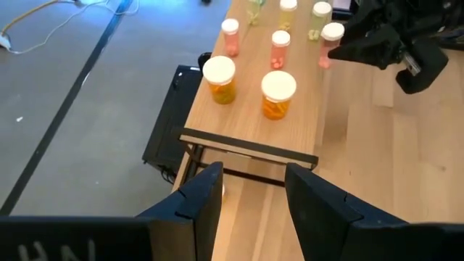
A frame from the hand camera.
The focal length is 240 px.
**Question:** Which is horizontally closer to the image's left edge, the small pink-red medicine bottle seen at column 229, row 25 or the small pink medicine bottle seen at column 332, row 32?
**Answer:** The small pink-red medicine bottle.

**Question:** If this photo were cropped to just its left half, would most of the small pink medicine bottle seen at column 332, row 32 survive the crop?
**Answer:** No.

**Question:** Is the white cap seen at column 279, row 83 inside a full-height crop that spans from the image's left edge to the gripper?
**Answer:** No.

**Question:** If you slide a card upward over the picture from the bottom, which of the white cap seen at column 279, row 83 or the small pink medicine bottle seen at column 332, row 32 disappears later?
**Answer:** The small pink medicine bottle.

**Question:** If this image were a map with north pointing up, which of the small pink medicine bottle seen at column 332, row 32 or the white cap seen at column 279, row 83 would lie further north?
**Answer:** The small pink medicine bottle.

